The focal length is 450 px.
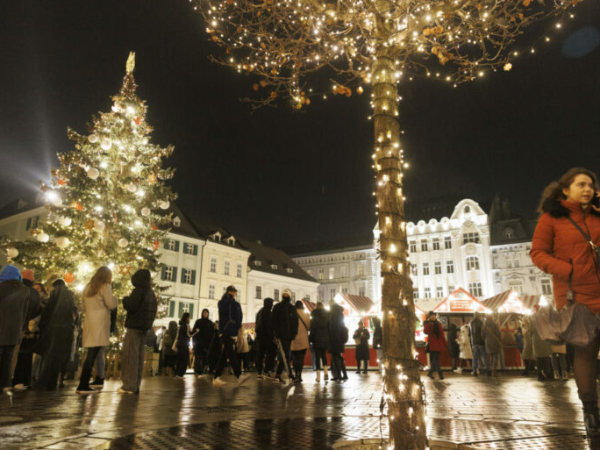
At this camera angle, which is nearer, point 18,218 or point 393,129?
point 393,129

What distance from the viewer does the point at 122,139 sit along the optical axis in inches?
662

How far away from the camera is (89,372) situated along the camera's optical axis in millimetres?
7464

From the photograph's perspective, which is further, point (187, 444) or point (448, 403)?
point (448, 403)

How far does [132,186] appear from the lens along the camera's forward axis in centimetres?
1606

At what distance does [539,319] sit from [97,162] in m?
16.2

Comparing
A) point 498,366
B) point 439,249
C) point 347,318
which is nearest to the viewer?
point 498,366

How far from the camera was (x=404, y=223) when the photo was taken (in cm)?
378

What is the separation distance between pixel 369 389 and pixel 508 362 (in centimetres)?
1189

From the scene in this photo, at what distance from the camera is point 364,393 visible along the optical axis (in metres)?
8.13

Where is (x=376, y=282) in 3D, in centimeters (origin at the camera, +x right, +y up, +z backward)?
(1060, -787, -6198)

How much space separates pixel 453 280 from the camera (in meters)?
56.0

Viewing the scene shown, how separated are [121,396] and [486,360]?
1187 cm

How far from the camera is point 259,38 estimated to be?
5.55 meters

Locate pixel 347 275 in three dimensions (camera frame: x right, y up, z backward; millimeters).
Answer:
(6941, -7372, -65207)

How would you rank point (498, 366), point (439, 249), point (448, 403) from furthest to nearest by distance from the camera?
point (439, 249) > point (498, 366) > point (448, 403)

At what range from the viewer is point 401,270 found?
3.45 m

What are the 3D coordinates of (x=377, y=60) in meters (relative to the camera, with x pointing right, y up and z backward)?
(0.71, 1.52, -4.13)

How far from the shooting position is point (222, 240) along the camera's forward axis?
50.4 m

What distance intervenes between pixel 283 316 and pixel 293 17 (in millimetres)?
6986

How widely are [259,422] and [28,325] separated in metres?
6.46

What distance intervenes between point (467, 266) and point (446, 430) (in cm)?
5501

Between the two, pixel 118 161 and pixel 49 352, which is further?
pixel 118 161
